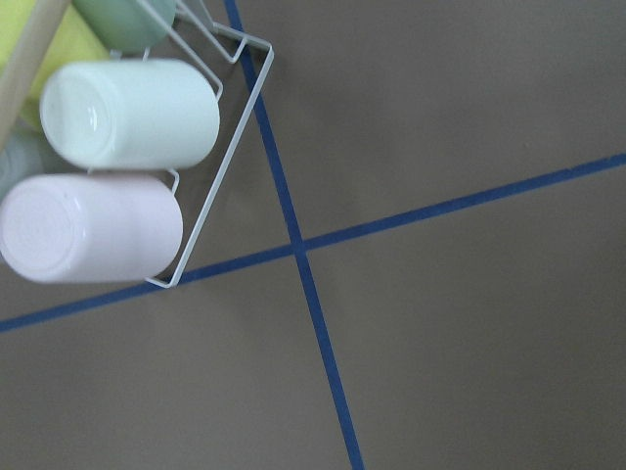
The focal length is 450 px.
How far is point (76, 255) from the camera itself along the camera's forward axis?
0.759 ft

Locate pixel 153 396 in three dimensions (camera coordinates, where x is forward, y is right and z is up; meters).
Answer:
(0.388, -0.137, -0.135)

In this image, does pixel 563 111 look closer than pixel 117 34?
No

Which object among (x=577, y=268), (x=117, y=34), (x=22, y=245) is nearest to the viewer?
(x=22, y=245)

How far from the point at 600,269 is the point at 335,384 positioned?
0.235 metres

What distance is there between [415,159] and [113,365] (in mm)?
312

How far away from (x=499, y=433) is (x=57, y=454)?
37.4cm

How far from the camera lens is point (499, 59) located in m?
0.383

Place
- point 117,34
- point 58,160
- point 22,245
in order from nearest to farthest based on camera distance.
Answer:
point 22,245
point 58,160
point 117,34

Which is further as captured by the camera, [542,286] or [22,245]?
[542,286]

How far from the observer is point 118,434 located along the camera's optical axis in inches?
15.27

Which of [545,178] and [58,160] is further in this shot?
[545,178]

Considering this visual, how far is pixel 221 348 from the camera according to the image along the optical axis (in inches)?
15.20

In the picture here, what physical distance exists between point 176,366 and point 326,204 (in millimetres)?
188

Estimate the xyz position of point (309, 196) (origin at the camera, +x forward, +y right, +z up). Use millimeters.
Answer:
(388, -3, 35)

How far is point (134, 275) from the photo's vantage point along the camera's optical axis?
0.929ft

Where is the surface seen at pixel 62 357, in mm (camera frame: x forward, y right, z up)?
(394, -218, -104)

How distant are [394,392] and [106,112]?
0.295m

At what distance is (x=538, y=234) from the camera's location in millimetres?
374

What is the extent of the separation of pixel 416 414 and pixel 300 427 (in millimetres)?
96

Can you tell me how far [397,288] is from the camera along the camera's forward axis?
37.9 centimetres

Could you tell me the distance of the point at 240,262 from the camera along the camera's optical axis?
389 mm

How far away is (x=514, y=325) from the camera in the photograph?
0.372 metres
